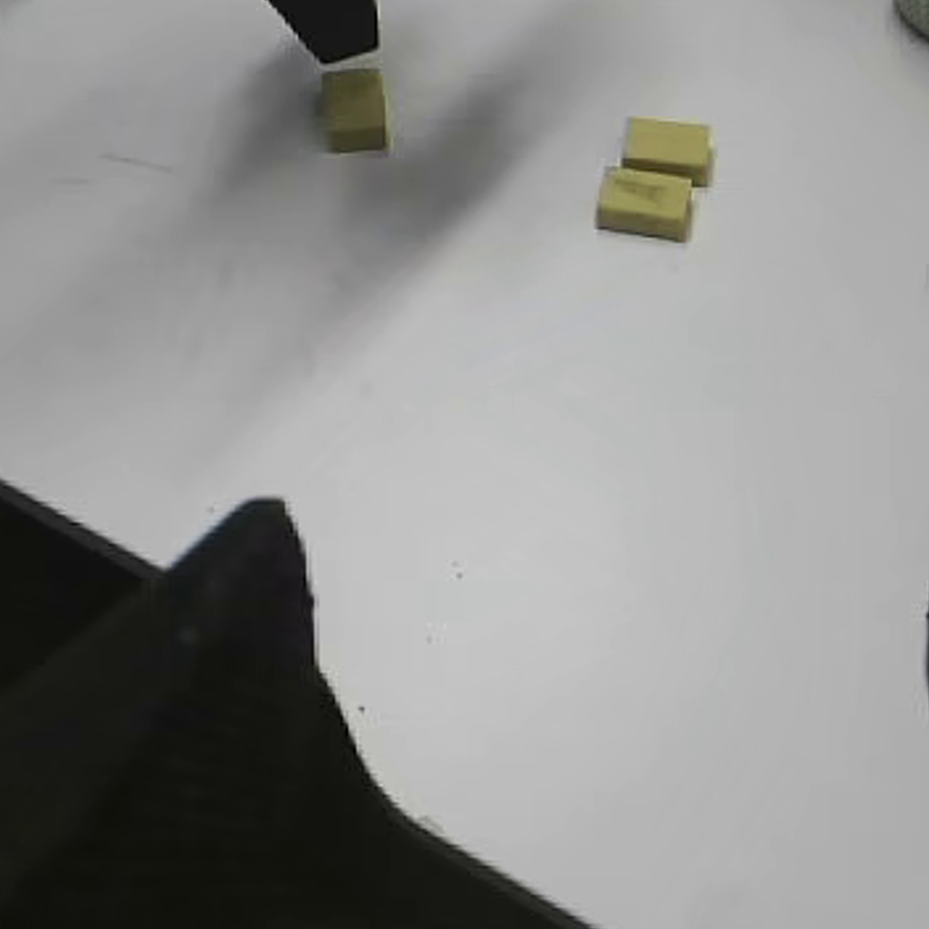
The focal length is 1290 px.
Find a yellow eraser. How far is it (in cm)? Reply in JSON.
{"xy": [645, 204], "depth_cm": 44.3}
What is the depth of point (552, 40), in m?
0.511
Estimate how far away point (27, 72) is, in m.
0.488
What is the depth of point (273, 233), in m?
0.443
